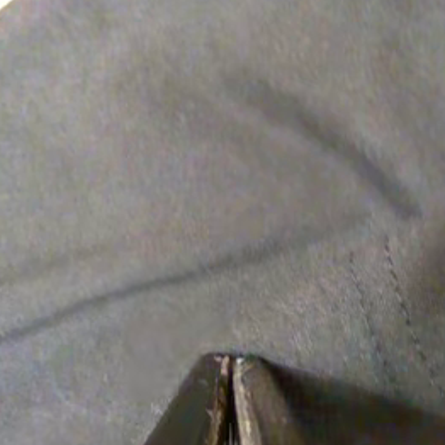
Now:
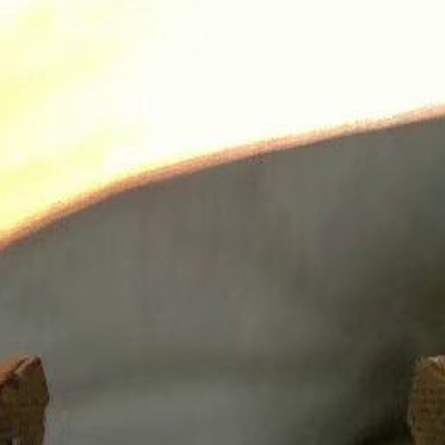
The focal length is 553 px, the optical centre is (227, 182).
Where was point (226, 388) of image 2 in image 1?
out of view
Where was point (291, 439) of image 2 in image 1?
out of view
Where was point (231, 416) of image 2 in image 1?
out of view
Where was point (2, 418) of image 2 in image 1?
on the gripper
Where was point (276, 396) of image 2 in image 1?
out of view
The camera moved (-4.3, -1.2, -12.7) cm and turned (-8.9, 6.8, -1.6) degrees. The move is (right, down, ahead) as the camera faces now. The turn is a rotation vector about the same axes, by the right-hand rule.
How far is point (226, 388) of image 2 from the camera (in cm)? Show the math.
Match in image 1: out of view, so can't triangulate
Depth by eye: about 28.1 cm
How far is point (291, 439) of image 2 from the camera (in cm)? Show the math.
Match in image 1: out of view, so can't triangulate
Depth by eye: about 26.9 cm
